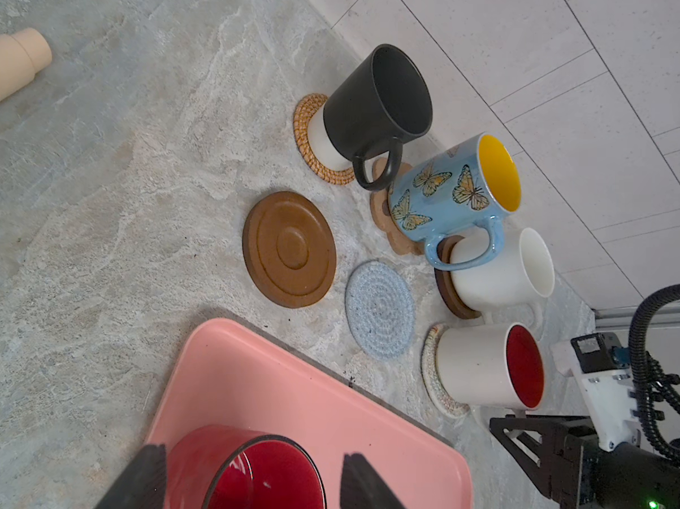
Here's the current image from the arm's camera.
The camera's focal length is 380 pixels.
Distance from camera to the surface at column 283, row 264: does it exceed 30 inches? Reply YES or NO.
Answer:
NO
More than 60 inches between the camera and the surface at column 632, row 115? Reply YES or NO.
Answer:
NO
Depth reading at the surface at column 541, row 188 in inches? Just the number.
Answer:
28.4
